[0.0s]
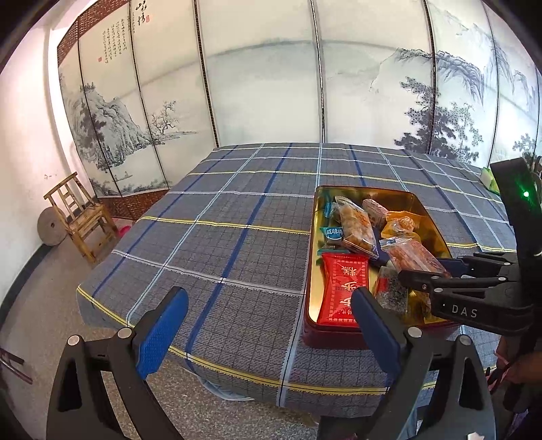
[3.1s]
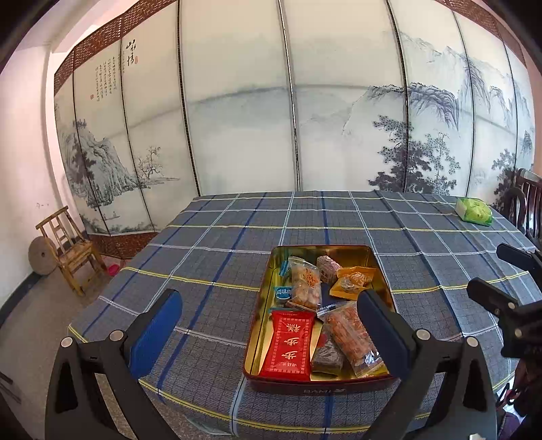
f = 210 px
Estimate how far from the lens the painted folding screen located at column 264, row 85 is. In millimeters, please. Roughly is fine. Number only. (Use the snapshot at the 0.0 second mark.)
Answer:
706
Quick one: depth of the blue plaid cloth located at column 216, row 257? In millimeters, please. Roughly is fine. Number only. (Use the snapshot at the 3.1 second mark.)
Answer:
439
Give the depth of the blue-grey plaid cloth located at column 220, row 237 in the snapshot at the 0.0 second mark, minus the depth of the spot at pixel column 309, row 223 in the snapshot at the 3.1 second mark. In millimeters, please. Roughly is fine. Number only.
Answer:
-210
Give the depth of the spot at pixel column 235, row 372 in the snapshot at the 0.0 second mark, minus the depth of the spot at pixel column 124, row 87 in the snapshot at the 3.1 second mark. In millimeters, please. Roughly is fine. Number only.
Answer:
-624
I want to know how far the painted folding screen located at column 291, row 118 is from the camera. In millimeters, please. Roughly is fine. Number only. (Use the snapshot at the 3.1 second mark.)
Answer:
768
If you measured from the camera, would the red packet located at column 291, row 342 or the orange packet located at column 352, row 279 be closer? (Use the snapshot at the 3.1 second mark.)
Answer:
red packet
